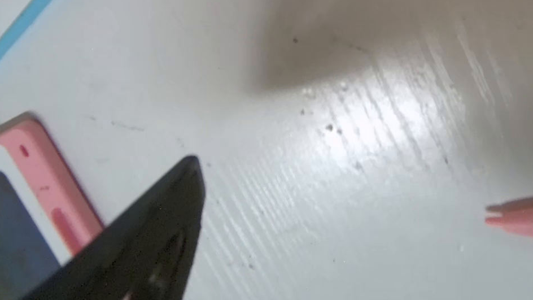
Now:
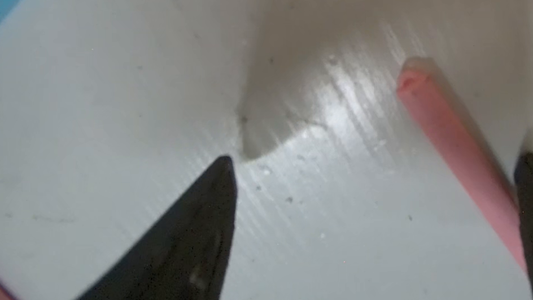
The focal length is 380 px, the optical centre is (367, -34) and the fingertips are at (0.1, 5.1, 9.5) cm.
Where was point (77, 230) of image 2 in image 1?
[144, 139]
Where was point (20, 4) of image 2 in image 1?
out of view
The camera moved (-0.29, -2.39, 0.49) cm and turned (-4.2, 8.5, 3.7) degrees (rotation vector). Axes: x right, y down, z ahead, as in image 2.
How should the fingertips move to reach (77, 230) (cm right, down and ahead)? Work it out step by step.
In image 1: (144, 139)
Lens distortion: small
With the camera's turn undone = (144, 139) rotated by (4.2, -8.5, -3.7) degrees = (82, 139)
Shift in y = 139 - 230 = -91 px
Pixels from centre = 139 - (-34) = 173 px
Depth = (focal length * move down - pixels from centre * move ahead) / shift = (380 * (-2.39) - 173 * 0.49) / (-91) = (-908.2 - 84.77) / (-91) = -992.97 / (-91) = 10.9 cm
Right of the camera ≈ -8.4 cm
Down from the camera ≈ 7.1 cm
From the fingertips = (right, down, depth) - fingertips = (-8.4, 7.1, 10.9) - (0.1, 5.1, 9.5) = (-8.5, 2.0, 1.4) cm
Between the fingers? no
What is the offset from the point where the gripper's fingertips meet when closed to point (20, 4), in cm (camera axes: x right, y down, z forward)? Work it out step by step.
In image 1: out of view, so can't triangulate
Estimated depth ≈ 9.1 cm
Right of the camera = (x - centre x) * depth / focal length = (20 - 367) * 9.1 / 380 = -8.3 cm
Down from the camera = (y - centre y) * depth / focal length = (4 - (-34)) * 9.1 / 380 = 0.9 cm
From the fingertips = (right, down, depth) - fingertips = (-8.3, 0.9, 9.1) - (0.1, 5.1, 9.5) = (-8.4, -4.2, -0.4) cm
Between the fingers? no
